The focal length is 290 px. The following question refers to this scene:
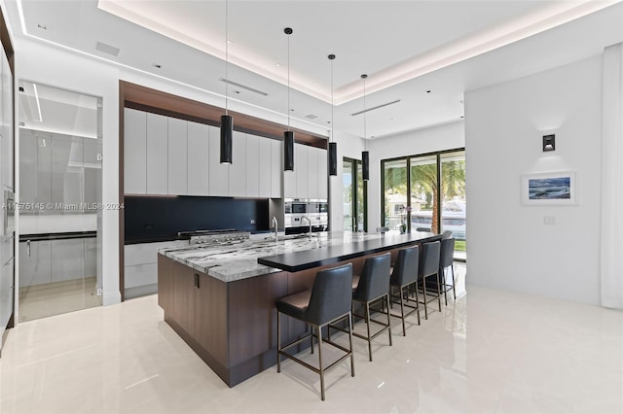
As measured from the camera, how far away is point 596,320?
3.29 metres

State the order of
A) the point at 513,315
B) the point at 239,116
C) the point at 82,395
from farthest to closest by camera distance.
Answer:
1. the point at 239,116
2. the point at 513,315
3. the point at 82,395

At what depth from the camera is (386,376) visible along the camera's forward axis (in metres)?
2.23

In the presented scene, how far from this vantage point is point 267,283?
2.32m

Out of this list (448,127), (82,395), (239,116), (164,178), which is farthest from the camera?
(448,127)

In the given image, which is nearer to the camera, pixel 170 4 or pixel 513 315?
pixel 170 4

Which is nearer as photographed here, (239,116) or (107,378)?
(107,378)

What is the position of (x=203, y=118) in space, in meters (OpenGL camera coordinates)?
(-1.95, 1.61, -5.23)

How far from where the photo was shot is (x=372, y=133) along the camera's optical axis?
7.39 meters

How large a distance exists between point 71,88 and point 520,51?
5535 millimetres

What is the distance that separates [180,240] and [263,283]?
286cm

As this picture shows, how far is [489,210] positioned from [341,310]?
372 centimetres

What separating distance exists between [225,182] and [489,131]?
4508 millimetres

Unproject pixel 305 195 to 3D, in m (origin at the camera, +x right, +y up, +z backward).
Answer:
(-0.14, 0.25, -6.51)

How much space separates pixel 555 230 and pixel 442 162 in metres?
3.31

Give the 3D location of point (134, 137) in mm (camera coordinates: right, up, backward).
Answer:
(-2546, 1003, -4164)

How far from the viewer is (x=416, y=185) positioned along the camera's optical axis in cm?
754

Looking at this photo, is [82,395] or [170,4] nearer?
[82,395]

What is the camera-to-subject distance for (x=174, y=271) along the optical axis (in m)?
2.87

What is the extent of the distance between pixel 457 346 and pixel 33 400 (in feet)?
10.9

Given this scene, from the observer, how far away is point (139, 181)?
421cm

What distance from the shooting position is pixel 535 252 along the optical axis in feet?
13.9

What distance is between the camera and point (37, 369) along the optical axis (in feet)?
7.67
